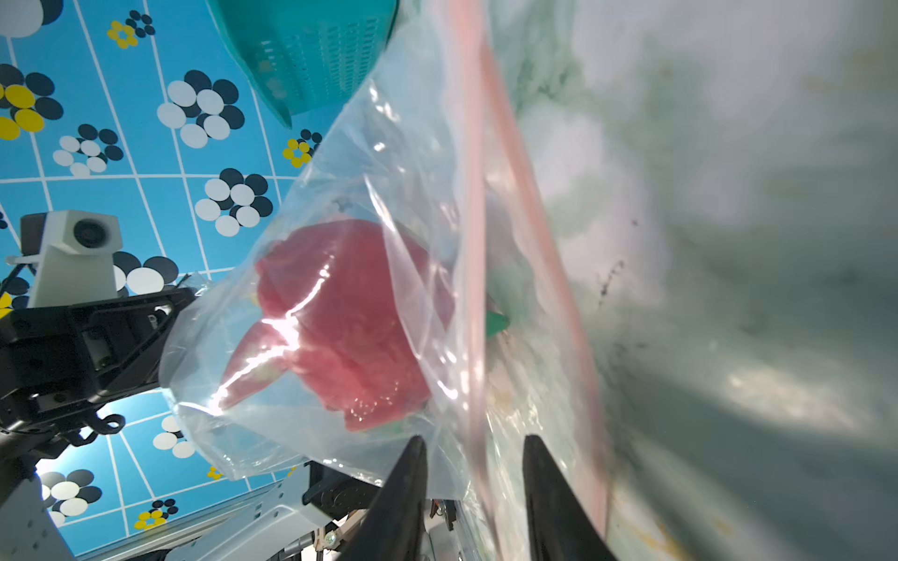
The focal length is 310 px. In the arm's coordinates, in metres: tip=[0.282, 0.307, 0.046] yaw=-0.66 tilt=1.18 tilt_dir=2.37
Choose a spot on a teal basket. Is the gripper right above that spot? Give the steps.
Teal basket: at (307, 49)
Where the gripper would land: (567, 417)
Gap right in the image: about -0.224 m
Gap up in the image: about 0.144 m
Image right, in the arm's axes = (cos(yaw), sin(yaw)) = (cos(-0.66), sin(-0.66)) = (0.790, -0.613)
Image up, in the arm's axes = (-sin(yaw), cos(yaw)) = (0.613, 0.790)
Move = gap right * image right + gap up * image up = -0.224 * (0.790, -0.613) + 0.144 * (0.613, 0.790) = (-0.089, 0.251) m
Target = tip + move = (0.282, 0.307) + (-0.089, 0.251) = (0.193, 0.558) m
Length of the move = sqrt((-0.089)^2 + 0.251^2) = 0.266 m
Lined up (within 0.02 m)? 0.266 >= 0.02, so no
